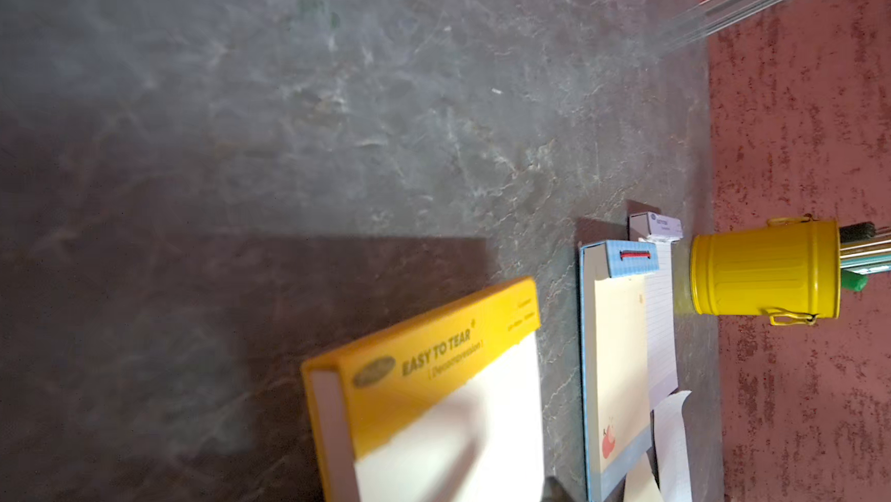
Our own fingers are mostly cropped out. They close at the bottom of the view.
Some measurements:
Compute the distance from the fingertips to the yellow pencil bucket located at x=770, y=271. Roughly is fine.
43 centimetres.
